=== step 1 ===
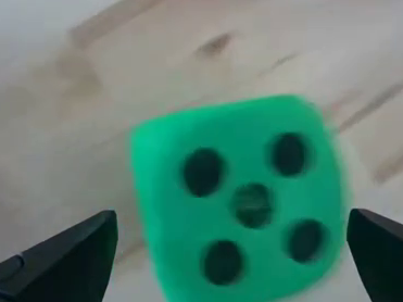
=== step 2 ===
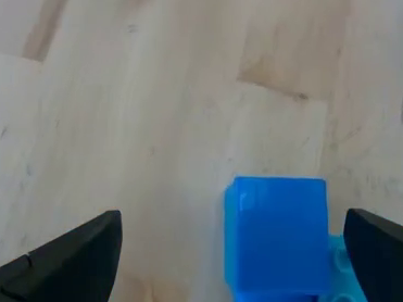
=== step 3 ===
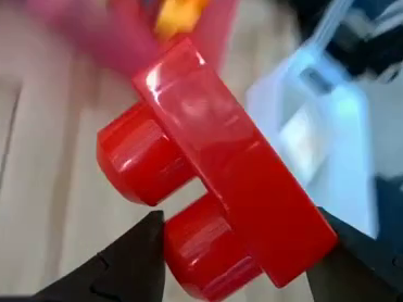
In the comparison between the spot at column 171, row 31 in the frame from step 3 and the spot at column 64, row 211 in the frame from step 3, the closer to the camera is the spot at column 64, row 211 in the frame from step 3.
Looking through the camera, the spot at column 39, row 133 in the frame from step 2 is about 15.3 cm away.
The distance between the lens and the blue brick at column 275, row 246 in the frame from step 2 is 11.4 cm.
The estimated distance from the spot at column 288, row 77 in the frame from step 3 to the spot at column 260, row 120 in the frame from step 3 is 7.9 cm.
